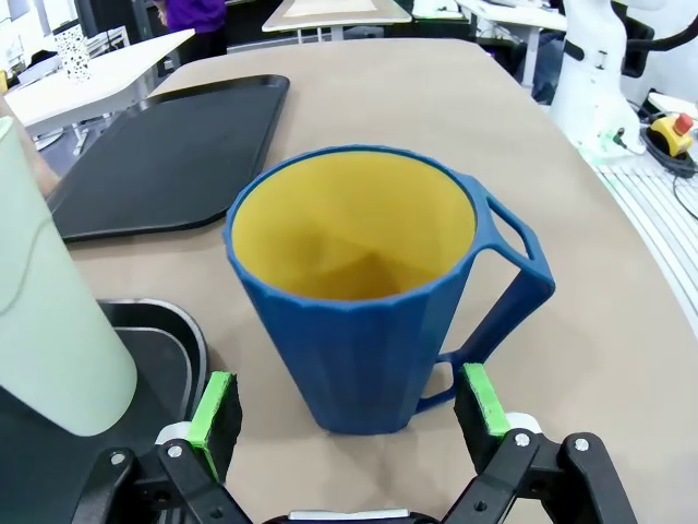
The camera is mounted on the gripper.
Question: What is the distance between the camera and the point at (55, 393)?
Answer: Roughly 146 millimetres.

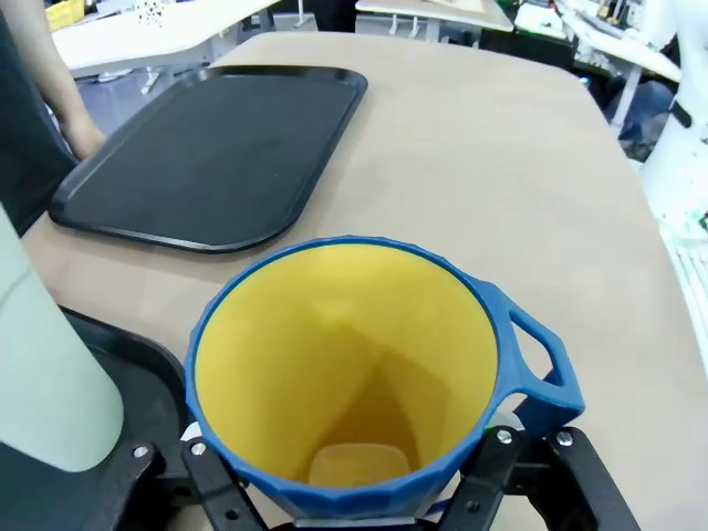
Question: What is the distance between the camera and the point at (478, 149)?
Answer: Roughly 376 millimetres.

